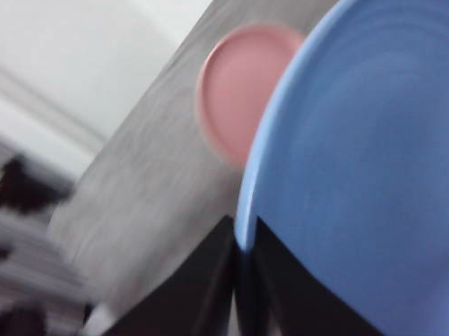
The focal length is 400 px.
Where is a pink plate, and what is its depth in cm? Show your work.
Pixel: (243, 68)
Endpoints: (211, 142), (266, 24)
Apparent size = √((266 - 211)² + (142 - 24)²) = 130 px
Physical size ≈ 17.2 cm
Distance = focal length × physical size / apparent size = 400 × 17.2 / 130 = 52.9 cm
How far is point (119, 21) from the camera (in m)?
1.541
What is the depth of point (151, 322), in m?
0.071
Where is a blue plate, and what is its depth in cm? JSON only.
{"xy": [382, 169], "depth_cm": 15.1}
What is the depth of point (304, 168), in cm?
13.1
